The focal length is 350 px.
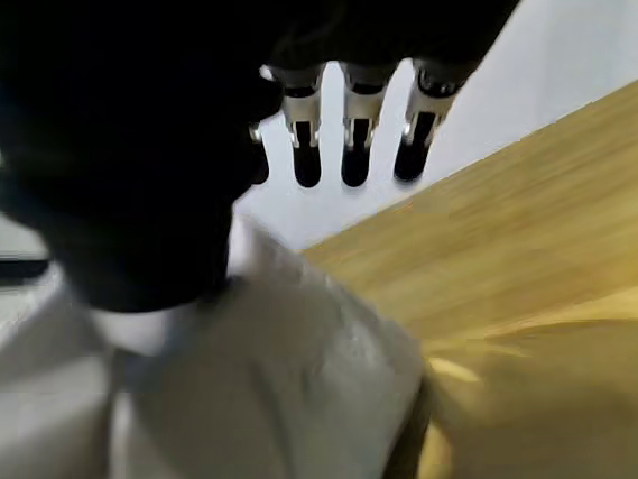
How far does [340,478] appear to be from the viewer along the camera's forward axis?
66mm

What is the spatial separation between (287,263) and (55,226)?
0.146 feet

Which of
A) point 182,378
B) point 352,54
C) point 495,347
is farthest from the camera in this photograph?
point 495,347

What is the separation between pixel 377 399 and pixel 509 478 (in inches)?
1.85

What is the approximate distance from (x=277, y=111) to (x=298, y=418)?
5.5cm

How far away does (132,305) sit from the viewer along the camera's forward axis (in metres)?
0.06

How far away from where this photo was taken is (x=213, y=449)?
0.07 meters

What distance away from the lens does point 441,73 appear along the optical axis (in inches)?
3.79

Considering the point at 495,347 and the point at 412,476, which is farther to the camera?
the point at 495,347

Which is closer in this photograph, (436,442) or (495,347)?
(436,442)

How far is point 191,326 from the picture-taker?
64mm

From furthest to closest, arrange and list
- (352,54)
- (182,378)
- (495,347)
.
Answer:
(495,347), (352,54), (182,378)

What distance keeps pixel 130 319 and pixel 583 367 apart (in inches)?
5.28

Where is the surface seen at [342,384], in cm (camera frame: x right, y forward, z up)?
(0.5, 7.2, -3.0)

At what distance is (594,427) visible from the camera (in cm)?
9.9

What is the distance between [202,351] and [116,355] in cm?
1.5

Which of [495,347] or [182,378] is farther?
[495,347]

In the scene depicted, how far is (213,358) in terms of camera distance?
0.07m

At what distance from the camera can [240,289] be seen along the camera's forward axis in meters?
0.07

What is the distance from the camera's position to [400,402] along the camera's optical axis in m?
0.08

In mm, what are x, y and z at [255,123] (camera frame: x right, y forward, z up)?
(-11, 63, 21)

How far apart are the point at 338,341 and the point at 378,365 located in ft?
0.04

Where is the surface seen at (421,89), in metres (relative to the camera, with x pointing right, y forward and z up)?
(0.033, 0.118, 0.048)
